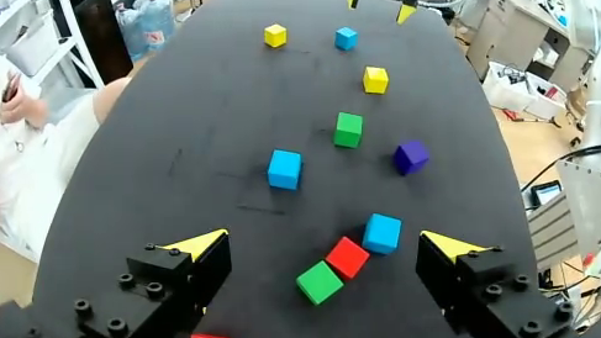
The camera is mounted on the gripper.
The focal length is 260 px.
<question>The purple cube seen at x=411, y=156 would linger in the frame longest under a pan in which direction, left or right?</question>
<answer>right</answer>
<question>If a detector's box slid from the green cube seen at x=317, y=281 onto the purple cube seen at x=411, y=156 by mistake, did it slide right or left?</question>
<answer>right</answer>
<question>Taking the top-left corner as the origin, which would have the minimum y pixel coordinate, the green cube seen at x=317, y=281 or the purple cube seen at x=411, y=156?</question>
<answer>the purple cube</answer>
